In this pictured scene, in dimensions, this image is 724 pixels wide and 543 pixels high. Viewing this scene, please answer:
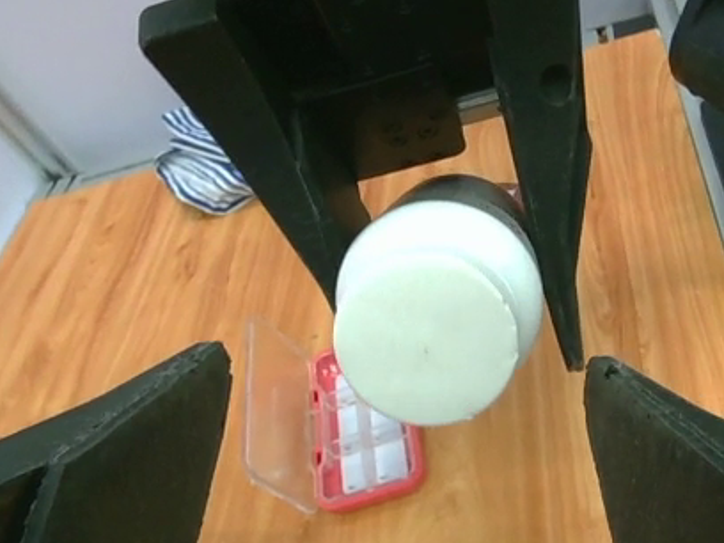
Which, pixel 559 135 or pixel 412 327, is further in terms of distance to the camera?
pixel 559 135

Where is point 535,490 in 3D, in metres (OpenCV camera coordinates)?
(0.093, 0.118, 0.367)

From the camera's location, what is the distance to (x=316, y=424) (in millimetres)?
437

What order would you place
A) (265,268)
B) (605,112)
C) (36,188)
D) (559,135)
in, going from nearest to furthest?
1. (559,135)
2. (605,112)
3. (265,268)
4. (36,188)

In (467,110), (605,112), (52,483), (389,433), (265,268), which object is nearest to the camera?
(52,483)

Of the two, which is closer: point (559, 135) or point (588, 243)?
point (559, 135)

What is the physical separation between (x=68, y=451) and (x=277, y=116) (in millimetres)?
106

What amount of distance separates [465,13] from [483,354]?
8.8cm

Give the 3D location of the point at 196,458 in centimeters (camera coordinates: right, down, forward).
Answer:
(-3.1, 3.5, 13.2)

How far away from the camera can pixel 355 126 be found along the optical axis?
21.1 cm

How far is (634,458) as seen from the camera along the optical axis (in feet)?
0.354

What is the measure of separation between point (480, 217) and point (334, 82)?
65 millimetres

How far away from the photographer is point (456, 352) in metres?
0.144

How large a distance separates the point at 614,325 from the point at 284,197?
29.1cm

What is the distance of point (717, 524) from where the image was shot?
78mm

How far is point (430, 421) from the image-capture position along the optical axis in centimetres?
15.0

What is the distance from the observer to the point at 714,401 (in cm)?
35.7

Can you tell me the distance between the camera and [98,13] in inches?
29.38

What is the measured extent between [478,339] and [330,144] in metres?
0.095

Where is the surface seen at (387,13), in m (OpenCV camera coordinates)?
(0.007, -0.064, 0.172)

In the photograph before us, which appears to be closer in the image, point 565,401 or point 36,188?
point 565,401

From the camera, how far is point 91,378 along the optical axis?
581mm

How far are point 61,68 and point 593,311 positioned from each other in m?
0.667
